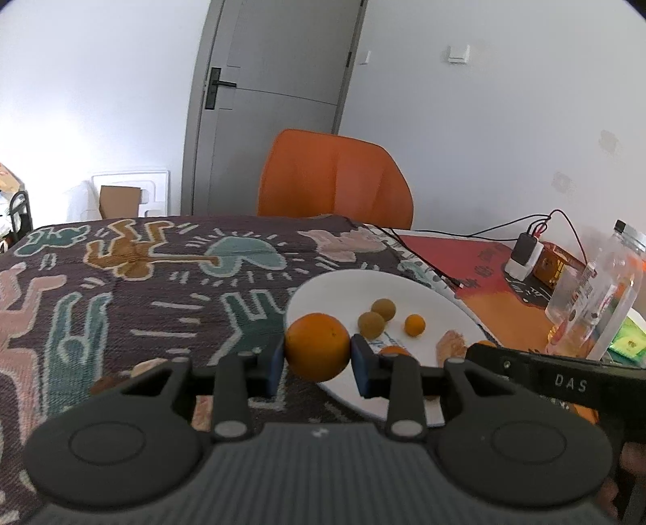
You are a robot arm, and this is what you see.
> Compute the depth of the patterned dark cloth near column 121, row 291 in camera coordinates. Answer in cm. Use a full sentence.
Along the camera's viewing axis, the patterned dark cloth near column 121, row 291 is 27.2 cm out.
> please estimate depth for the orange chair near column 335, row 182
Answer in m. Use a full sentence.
From the viewpoint of this photo, the orange chair near column 335, row 182 is 0.844 m away.
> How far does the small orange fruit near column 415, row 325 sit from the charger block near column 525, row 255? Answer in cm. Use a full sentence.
Taking depth into account, the charger block near column 525, row 255 and the small orange fruit near column 415, row 325 are 45.4 cm apart.
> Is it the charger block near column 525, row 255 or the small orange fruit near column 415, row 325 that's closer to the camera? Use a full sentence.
When the charger block near column 525, row 255 and the small orange fruit near column 415, row 325 are compared by distance to the camera, the closer is the small orange fruit.
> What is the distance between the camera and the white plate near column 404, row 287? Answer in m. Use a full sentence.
In camera coordinates, the white plate near column 404, row 287 has a depth of 0.343 m.
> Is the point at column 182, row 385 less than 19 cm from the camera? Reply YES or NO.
YES
